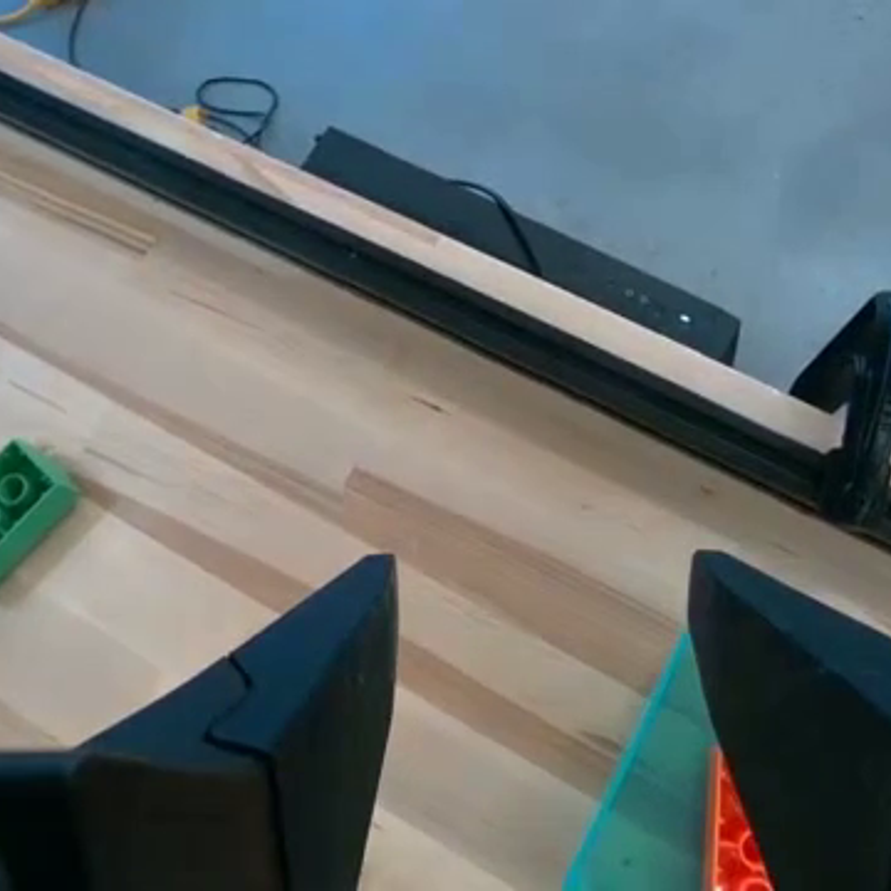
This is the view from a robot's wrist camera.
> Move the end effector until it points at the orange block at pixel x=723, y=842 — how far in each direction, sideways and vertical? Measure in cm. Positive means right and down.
8, 19
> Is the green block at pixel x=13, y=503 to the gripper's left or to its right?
left
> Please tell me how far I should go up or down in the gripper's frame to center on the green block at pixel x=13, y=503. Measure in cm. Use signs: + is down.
9
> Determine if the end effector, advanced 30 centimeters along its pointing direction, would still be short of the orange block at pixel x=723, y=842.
nope
